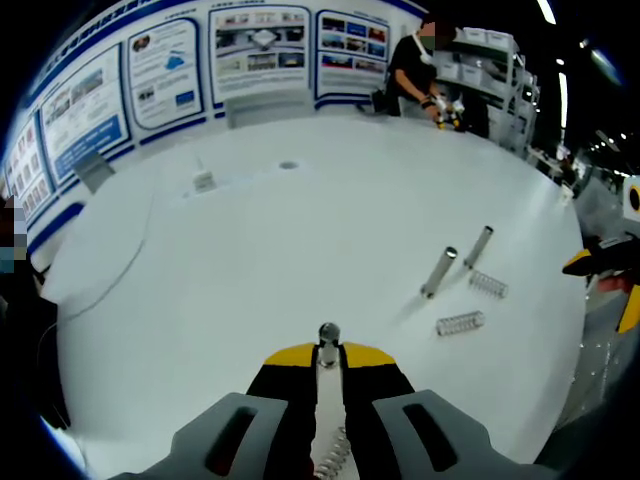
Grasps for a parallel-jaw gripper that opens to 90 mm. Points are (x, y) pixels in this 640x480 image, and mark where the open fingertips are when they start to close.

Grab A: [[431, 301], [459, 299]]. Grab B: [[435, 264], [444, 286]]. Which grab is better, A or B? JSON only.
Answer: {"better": "B", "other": "misses"}

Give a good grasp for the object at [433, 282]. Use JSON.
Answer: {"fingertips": [[432, 261], [444, 289]]}

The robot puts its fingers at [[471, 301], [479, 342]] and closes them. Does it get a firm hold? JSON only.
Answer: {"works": true}

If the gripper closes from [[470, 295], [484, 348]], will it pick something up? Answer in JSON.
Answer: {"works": true}

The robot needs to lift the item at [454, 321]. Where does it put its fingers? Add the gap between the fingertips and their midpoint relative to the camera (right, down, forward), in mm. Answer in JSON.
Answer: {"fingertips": [[460, 306], [475, 340]], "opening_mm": 39, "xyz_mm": [137, 75, 157]}

